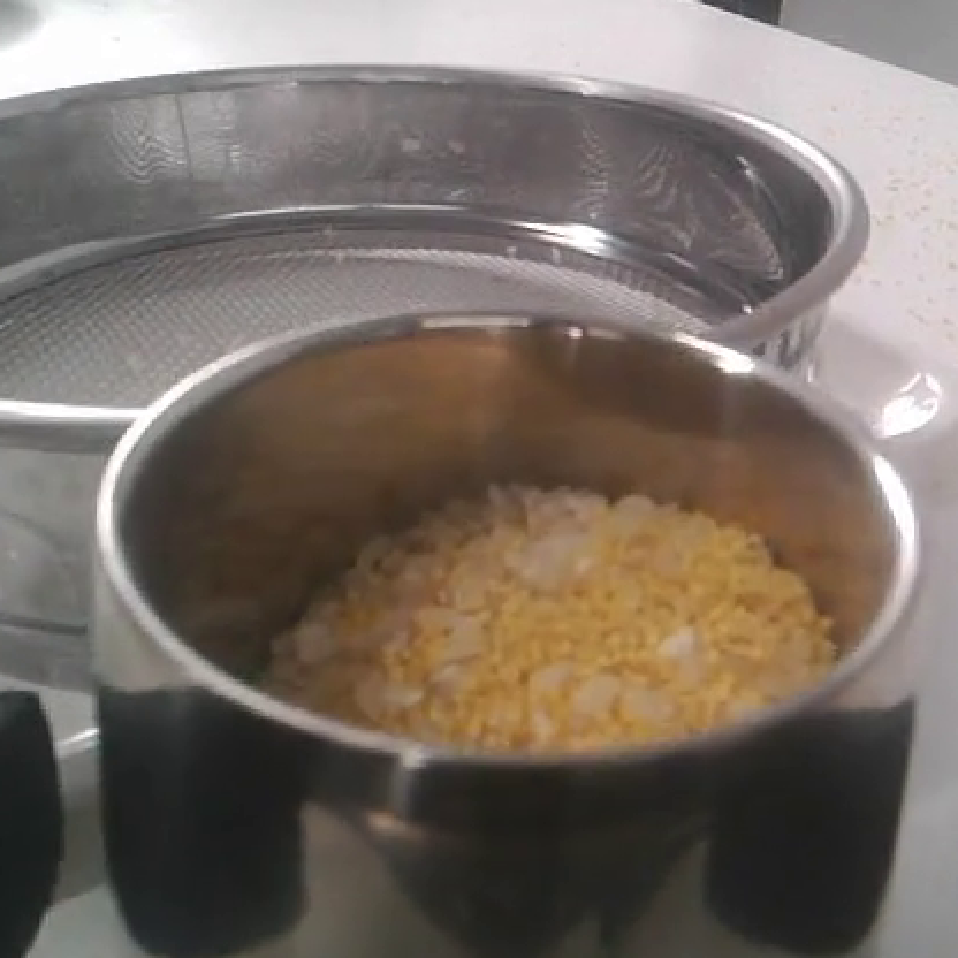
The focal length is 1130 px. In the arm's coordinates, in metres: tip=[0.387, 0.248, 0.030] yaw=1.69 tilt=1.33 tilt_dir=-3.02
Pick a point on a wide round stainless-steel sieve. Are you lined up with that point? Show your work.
Wide round stainless-steel sieve: at (17, 268)
Going straight down, the gripper lands at: (518, 793)
Offset right in the image ≈ -0.126 m
Offset up in the image ≈ 0.186 m
Image right, in the arm's axes = (cos(yaw), sin(yaw)) = (cos(1.69), sin(1.69)) = (-0.119, 0.993)
Image up, in the arm's axes = (-sin(yaw), cos(yaw)) = (-0.993, -0.119)
Move = offset right · image right + offset up · image up = -0.126 · (-0.119, 0.993) + 0.186 · (-0.993, -0.119) = (-0.170, -0.147) m
Goal = tip + move = (0.387, 0.248) + (-0.170, -0.147) = (0.217, 0.101) m
Length of the move = √((-0.170)² + (-0.147)²) = 0.225 m
Lined up (within 0.02 m)? 0.225 ≥ 0.02, so no
